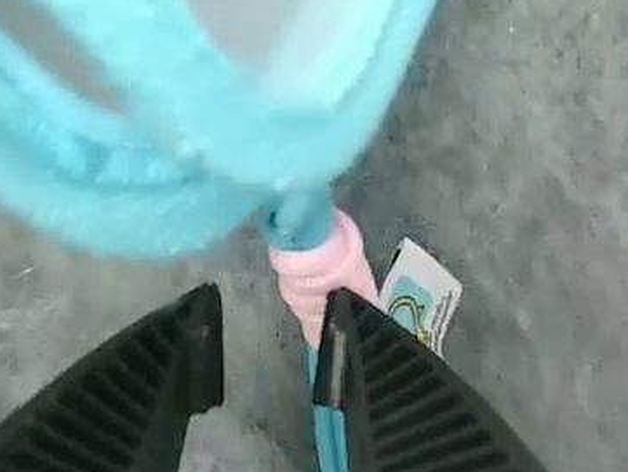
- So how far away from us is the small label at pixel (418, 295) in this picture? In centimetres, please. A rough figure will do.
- 19 centimetres from the camera.
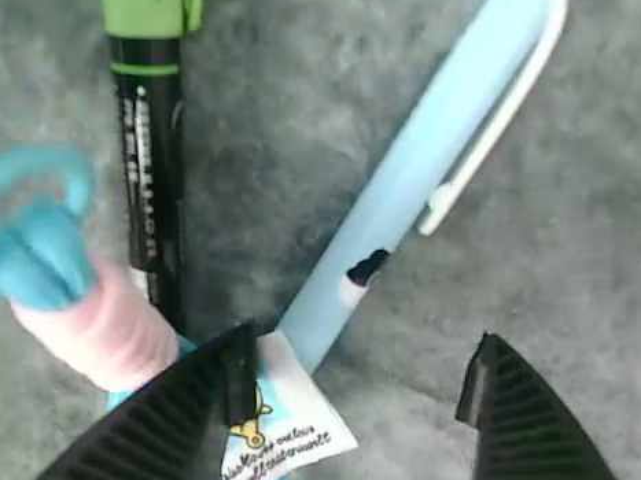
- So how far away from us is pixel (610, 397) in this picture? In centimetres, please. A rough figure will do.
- 13 centimetres from the camera.
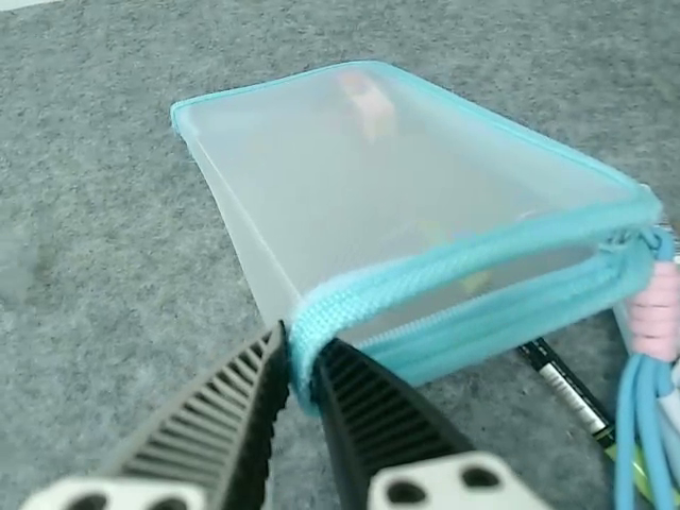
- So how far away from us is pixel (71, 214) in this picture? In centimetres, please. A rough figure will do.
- 25 centimetres from the camera.
